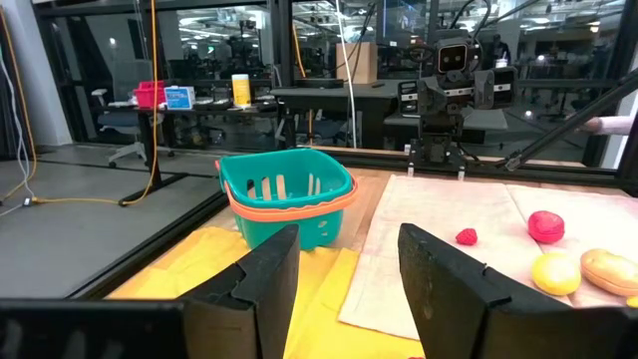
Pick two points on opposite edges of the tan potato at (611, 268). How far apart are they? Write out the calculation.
Actual size ≈ 3.9 cm
Opposite edges: (604, 288), (617, 255)
Size in pixels = √((617 − 604)² + (288 − 255)²) = 35 px
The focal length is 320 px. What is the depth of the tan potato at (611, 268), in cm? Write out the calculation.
Distance = focal length × actual size ÷ size in pixels = 320 × 3.9 ÷ 35 = 35.7 cm
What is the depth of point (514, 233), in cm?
46.4
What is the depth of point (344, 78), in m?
1.176
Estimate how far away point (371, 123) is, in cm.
105.1
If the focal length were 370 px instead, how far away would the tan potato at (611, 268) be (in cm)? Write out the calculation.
Distance = focal length × actual size ÷ size in pixels = 370 × 3.9 ÷ 35 = 41.2 cm
